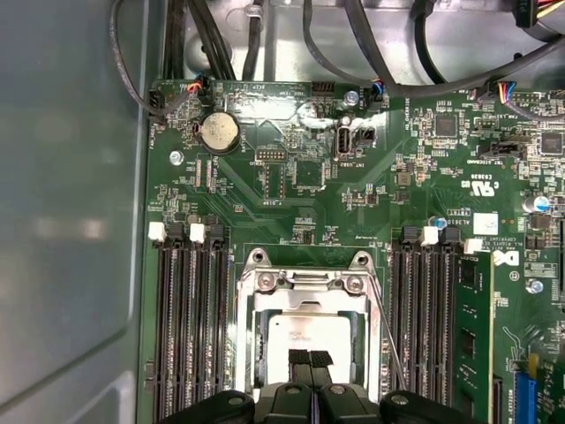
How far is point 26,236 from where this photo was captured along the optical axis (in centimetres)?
10.7

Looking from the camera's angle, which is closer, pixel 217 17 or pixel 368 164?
pixel 368 164

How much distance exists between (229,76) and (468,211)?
0.154m

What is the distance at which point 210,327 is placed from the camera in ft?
0.606

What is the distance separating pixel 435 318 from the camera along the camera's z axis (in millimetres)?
182

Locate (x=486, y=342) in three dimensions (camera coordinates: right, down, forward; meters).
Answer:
(0.091, 0.056, 0.154)

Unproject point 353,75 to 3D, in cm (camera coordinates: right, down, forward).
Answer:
(4.2, -8.3, 20.5)

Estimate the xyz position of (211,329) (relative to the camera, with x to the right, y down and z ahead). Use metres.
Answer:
(-0.038, 0.059, 0.185)

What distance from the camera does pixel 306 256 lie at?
0.188m

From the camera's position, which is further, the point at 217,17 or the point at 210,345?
the point at 217,17

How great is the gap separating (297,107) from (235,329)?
0.407 ft

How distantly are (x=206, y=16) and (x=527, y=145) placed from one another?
7.64 inches

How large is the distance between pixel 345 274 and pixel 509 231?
93 mm

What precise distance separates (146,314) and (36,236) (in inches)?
3.43

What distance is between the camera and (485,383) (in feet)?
0.506

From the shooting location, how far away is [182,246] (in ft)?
0.579

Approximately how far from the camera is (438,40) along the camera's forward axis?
0.672 feet

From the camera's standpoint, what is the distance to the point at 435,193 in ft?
0.618

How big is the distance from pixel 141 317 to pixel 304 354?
0.094 metres

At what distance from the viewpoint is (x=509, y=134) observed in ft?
0.619

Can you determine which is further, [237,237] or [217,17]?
[217,17]
